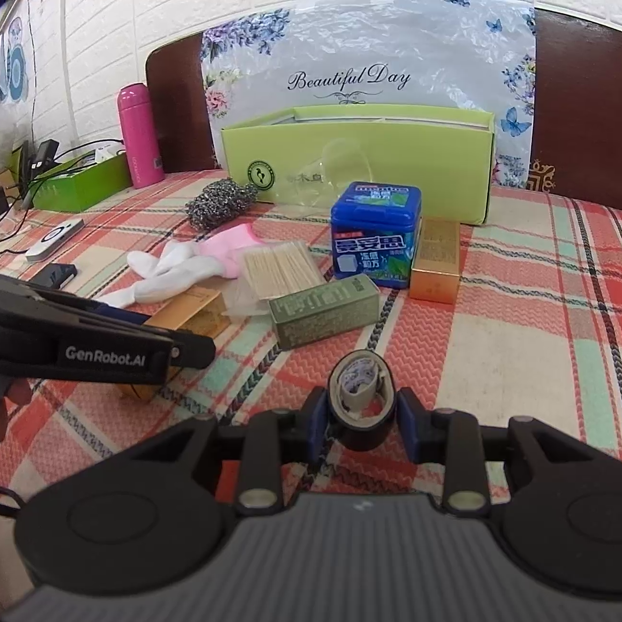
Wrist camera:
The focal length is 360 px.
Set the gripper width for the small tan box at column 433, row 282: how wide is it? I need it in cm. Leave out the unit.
2.9
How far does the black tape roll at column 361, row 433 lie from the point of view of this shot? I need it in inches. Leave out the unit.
4.9
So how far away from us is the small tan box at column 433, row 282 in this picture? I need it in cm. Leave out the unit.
22.0
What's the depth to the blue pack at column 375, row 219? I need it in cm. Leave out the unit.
21.4
